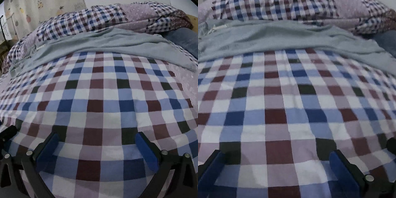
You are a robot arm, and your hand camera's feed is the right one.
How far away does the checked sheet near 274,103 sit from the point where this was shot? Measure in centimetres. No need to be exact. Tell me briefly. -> I'd estimate 16 cm.
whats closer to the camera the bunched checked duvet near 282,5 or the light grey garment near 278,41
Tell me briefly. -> That's the light grey garment.
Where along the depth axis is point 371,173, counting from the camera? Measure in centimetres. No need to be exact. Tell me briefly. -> It's about 11 cm away.
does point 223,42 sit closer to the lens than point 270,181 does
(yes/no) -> no
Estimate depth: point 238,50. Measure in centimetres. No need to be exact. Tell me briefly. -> Roughly 27 cm.
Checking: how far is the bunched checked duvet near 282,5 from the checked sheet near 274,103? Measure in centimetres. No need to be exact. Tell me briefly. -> Approximately 59 cm.
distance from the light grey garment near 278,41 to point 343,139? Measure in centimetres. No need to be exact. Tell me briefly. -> Straight line: 28 cm.
